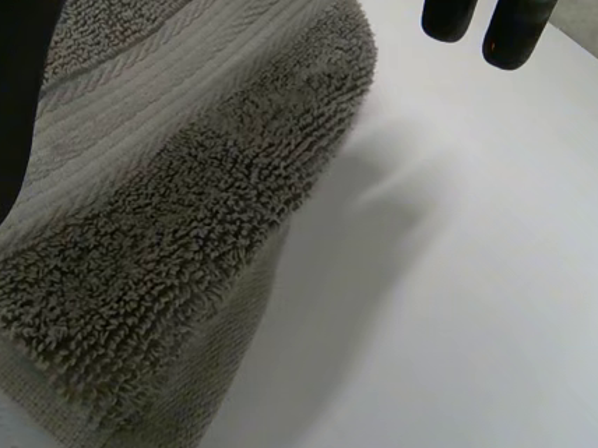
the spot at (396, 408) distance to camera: 16.6 cm
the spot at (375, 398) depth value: 16.4 cm
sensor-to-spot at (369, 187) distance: 22.2 cm
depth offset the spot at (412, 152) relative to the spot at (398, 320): 7.1 cm
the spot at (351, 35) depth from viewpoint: 20.7 cm
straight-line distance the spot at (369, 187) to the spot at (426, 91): 11.4 cm
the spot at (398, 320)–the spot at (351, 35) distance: 10.7 cm
